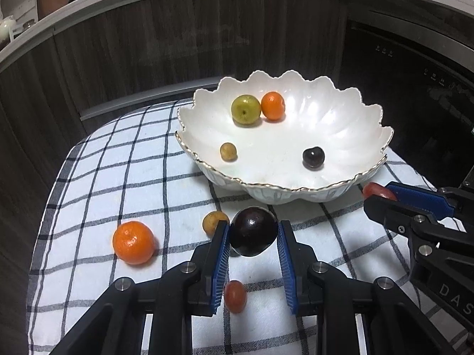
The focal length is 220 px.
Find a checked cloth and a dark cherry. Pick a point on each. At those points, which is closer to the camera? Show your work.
Checked cloth: at (130, 170), depth ~ 28.3 cm
Dark cherry: at (252, 231), depth ~ 10.8 cm
Depths: 10.8 < 28.3
Answer: dark cherry
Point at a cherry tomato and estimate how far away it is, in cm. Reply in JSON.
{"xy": [373, 188], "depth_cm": 13.8}
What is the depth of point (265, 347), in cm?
13.2
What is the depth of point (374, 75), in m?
0.566
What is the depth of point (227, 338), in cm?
13.8
